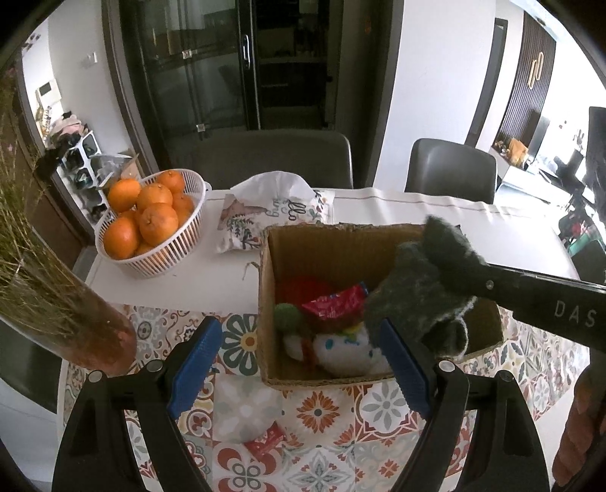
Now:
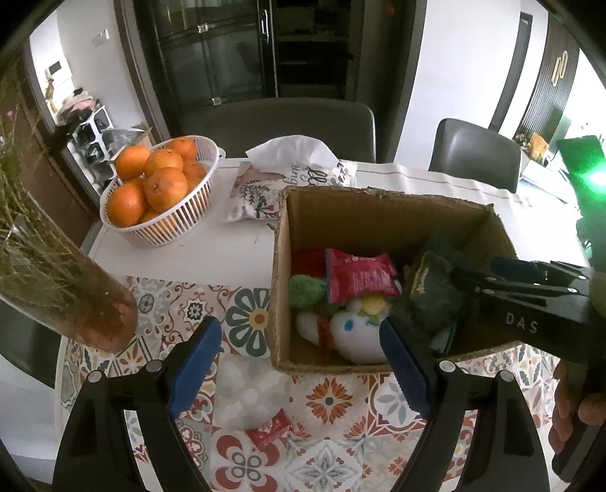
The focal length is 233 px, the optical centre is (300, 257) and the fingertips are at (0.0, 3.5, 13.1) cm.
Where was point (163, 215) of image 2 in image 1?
[156, 249]
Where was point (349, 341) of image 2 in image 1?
[331, 357]
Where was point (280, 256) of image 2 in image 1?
[264, 284]
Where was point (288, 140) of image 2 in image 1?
[269, 175]
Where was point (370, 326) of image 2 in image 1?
[348, 344]
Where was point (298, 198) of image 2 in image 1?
[278, 237]
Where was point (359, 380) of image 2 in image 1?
[344, 392]
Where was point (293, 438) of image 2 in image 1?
[287, 448]
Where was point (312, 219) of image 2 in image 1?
[292, 252]
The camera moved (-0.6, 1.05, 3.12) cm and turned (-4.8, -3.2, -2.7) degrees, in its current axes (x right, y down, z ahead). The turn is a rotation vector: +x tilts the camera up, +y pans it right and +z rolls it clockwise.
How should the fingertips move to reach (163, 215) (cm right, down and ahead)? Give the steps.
In image 1: (156, 249)
Lens distortion: too large to triangulate
Depth: about 28.7 cm
Right of the camera: about -19.6 cm
Down from the camera: about -6.0 cm
From the fingertips = (right, down, depth) - fingertips = (-19.6, -6.0, 28.7) - (0.0, 3.5, 13.1) = (-19.6, -9.5, 15.6) cm
Would the fingertips close on that exact spot? no
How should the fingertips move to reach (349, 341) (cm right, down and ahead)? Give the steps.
In image 1: (331, 357)
Lens distortion: too large to triangulate
Depth: about 21.5 cm
Right of the camera: about 4.8 cm
Down from the camera: about 8.2 cm
From the fingertips = (right, down, depth) - fingertips = (4.8, 8.2, 21.5) - (0.0, 3.5, 13.1) = (4.8, 4.7, 8.4) cm
Would the fingertips close on that exact spot? no
